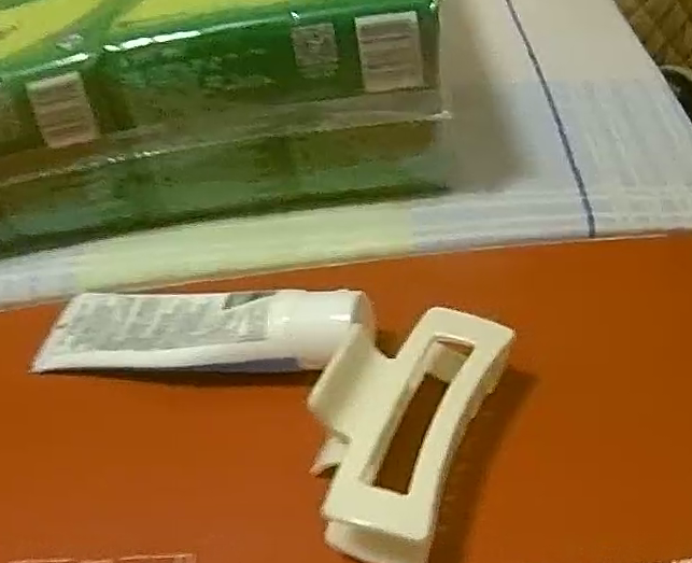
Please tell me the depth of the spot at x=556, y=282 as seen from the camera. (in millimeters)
Estimated at 312 millimeters.
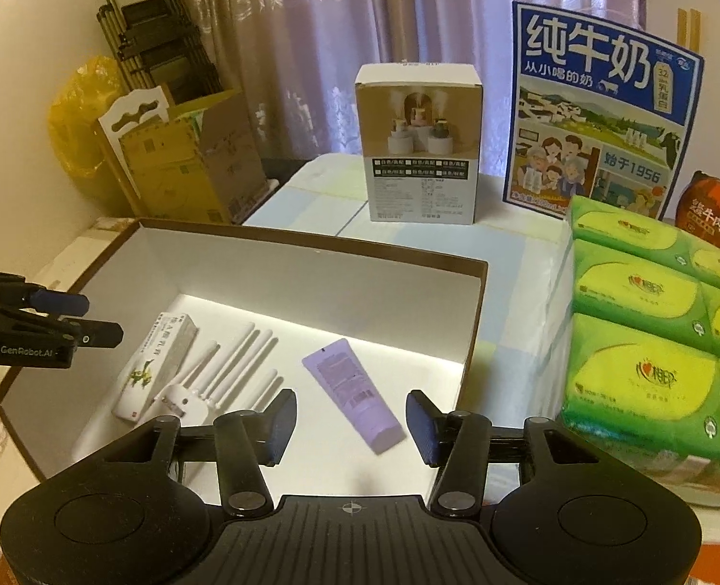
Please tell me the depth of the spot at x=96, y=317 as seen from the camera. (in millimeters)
Estimated at 289 millimeters.
